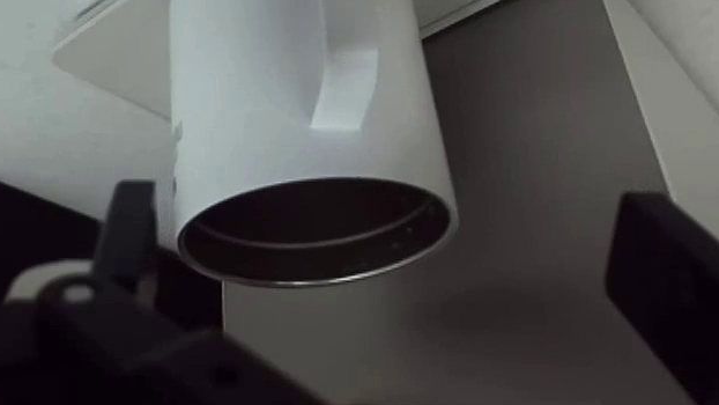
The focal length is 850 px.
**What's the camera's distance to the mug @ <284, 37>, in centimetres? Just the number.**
23.5

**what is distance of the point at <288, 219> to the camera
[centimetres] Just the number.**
28.8

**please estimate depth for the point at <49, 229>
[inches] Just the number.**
18.1

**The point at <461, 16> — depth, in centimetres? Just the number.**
32.4

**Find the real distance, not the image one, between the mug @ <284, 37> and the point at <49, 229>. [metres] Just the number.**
0.279

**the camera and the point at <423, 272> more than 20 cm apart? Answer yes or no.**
Yes.

